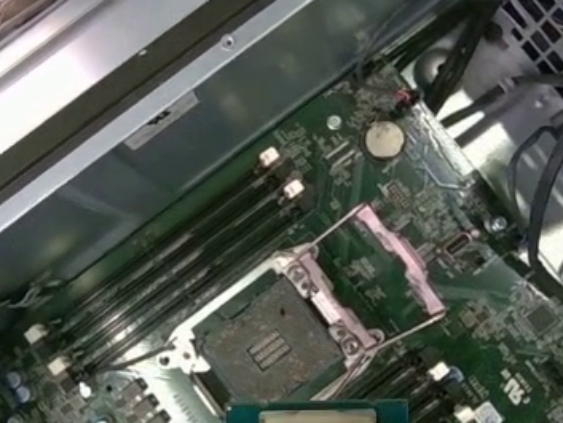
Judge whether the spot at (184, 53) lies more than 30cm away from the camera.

No.

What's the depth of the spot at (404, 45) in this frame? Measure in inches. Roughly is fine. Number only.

14

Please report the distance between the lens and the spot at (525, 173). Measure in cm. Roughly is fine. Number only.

35

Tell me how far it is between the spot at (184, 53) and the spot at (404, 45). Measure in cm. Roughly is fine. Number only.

20

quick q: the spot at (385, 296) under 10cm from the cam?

No.

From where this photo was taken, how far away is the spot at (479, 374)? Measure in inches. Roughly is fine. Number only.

13

